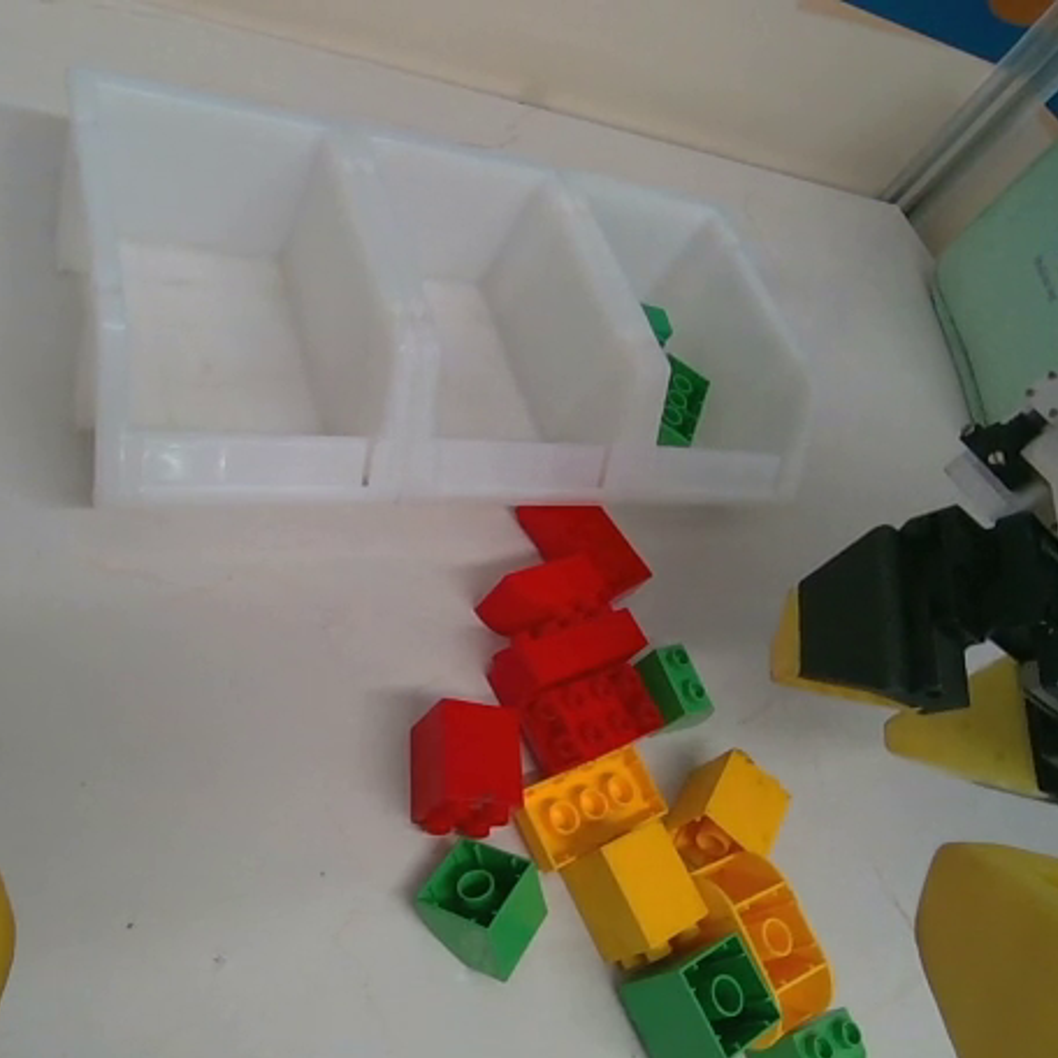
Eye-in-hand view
Can you estimate how far the red lego at pixel (462,743) is from the green brick at pixel (669,674), in mm?

111 millimetres

Find the true width of the red lego at pixel (462,743). Use mm.

40 millimetres

need width of the green lego at pixel (479,903)
Use mm.

39 millimetres

What's the distance to the red lego at pixel (462,743) from the camera position, in mm?

327 millimetres

